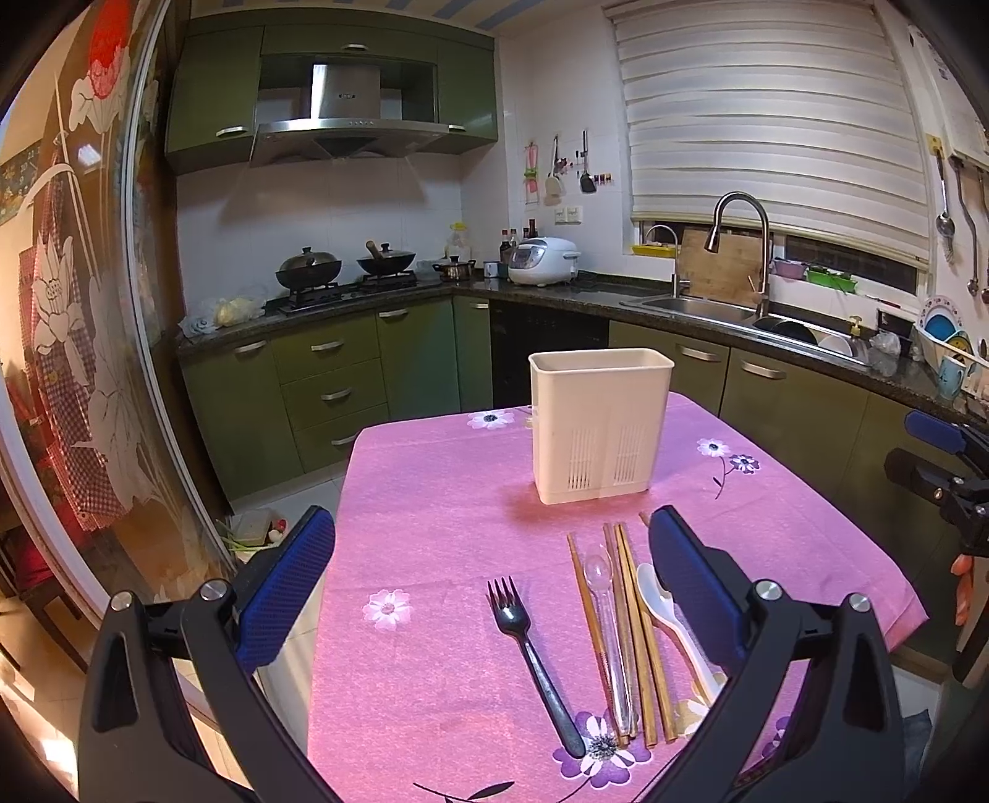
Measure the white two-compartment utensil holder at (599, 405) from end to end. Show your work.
Actual size ≈ 16.4 cm
Endpoints: (600, 349), (606, 497)
Apparent size = √((606 - 600)² + (497 - 349)²) = 148 px
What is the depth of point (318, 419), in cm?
152.9
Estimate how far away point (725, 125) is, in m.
1.005
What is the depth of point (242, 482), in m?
1.379
